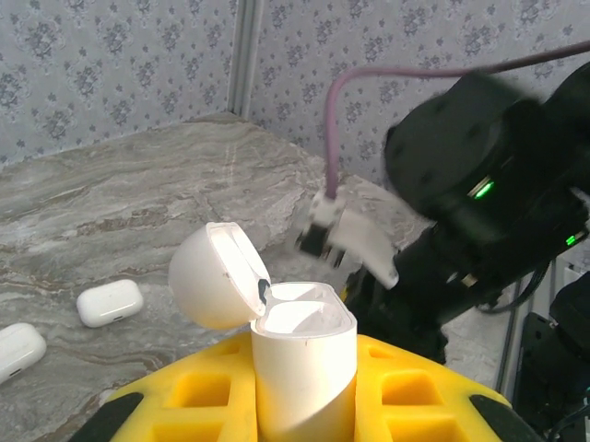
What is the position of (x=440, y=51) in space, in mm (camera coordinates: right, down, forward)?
(252, -306, 643)

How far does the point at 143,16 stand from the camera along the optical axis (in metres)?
0.625

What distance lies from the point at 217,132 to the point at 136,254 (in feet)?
1.313

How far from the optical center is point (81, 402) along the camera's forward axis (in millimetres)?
304

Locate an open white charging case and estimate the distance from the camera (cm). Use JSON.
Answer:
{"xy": [304, 354], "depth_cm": 6.3}

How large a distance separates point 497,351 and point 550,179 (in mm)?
357

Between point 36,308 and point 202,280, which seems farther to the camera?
point 36,308

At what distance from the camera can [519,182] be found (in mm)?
169

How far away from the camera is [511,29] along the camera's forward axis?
0.577m

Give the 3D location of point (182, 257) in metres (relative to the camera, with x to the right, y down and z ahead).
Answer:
(-0.022, 0.007, 0.068)

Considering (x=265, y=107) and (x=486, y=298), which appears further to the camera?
(x=265, y=107)

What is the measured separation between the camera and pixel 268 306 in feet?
0.248

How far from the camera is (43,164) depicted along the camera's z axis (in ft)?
1.818

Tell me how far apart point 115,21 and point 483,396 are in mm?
725

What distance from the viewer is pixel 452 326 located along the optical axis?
470 mm

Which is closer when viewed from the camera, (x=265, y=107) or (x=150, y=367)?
(x=150, y=367)

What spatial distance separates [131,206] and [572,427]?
59.9cm

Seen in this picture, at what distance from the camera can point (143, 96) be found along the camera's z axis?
2.302ft
